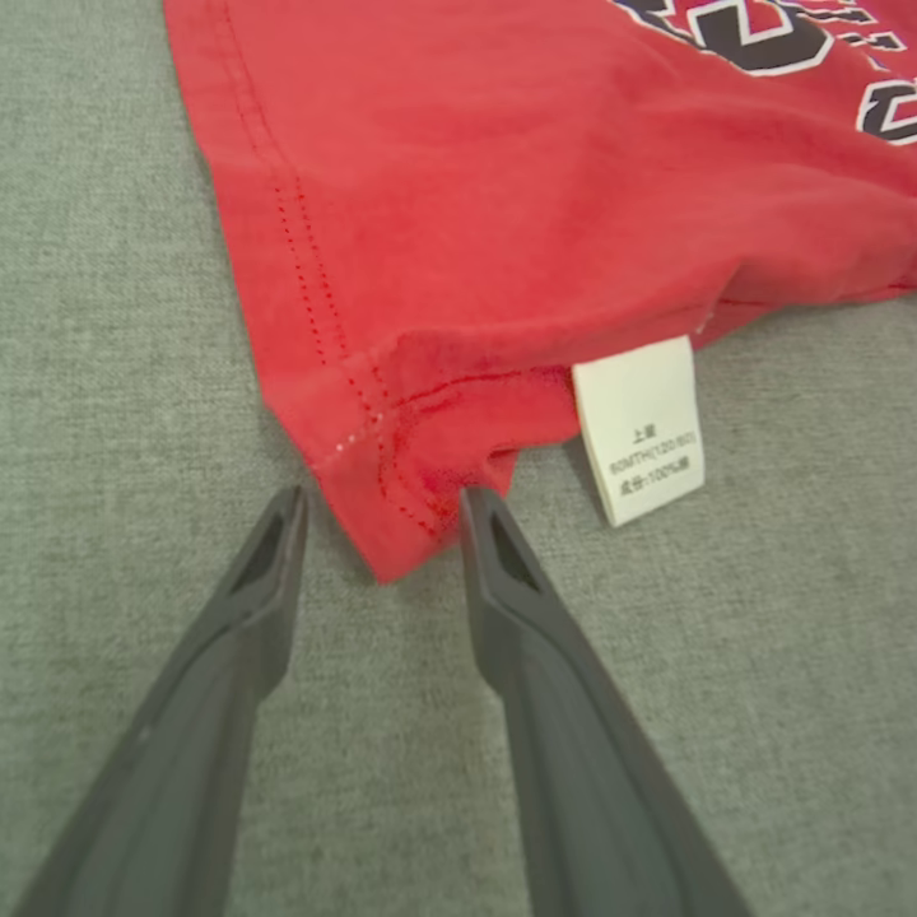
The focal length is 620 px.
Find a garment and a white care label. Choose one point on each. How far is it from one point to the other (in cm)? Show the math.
Garment: at (544, 182), depth ≈ 14.9 cm
White care label: at (634, 386), depth ≈ 12.1 cm
Difference in the image plane ≈ 5.2 cm
Depth difference = 14.9 - 12.1 = 2.8 cm
Straight-line distance = √(difference in the image plane² + depth difference²) = √(5.2² + 2.8²) = 5.9 cm
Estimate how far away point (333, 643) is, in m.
0.099
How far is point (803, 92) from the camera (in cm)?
19.5
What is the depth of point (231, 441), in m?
0.110
